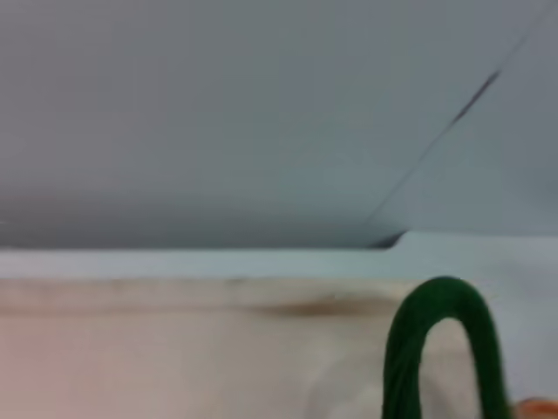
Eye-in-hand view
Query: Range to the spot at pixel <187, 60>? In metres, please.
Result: Approx. 0.344 metres.
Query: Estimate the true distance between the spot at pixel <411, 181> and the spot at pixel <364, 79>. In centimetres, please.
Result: Approx. 14.4 centimetres.
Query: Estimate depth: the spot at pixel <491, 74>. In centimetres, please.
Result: Approx. 38.1 centimetres.
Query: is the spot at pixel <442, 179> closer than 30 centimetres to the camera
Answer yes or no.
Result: No.
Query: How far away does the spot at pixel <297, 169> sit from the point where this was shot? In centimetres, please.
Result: Approx. 45.1 centimetres.
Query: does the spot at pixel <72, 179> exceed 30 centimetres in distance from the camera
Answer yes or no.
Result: Yes.
